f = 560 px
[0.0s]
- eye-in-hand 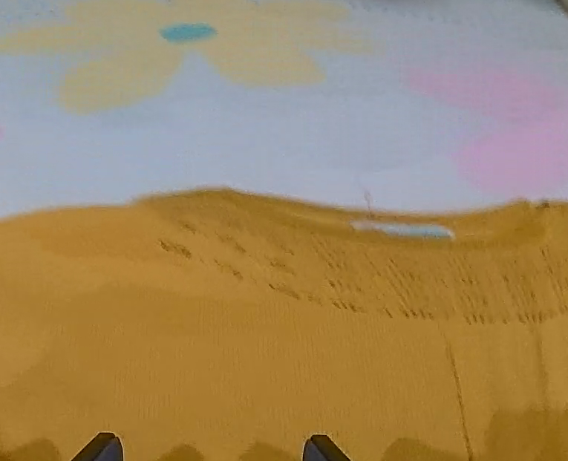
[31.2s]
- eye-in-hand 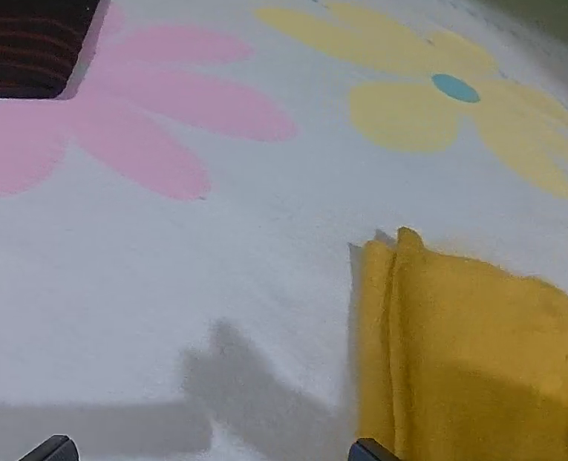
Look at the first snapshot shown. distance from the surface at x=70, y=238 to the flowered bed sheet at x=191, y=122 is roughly 12 centimeters
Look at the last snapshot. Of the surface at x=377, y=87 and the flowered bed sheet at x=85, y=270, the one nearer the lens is the flowered bed sheet at x=85, y=270.
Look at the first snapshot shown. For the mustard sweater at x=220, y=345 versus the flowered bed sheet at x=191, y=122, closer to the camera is the mustard sweater.
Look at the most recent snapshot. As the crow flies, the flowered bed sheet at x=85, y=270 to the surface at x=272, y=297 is 8 centimeters.
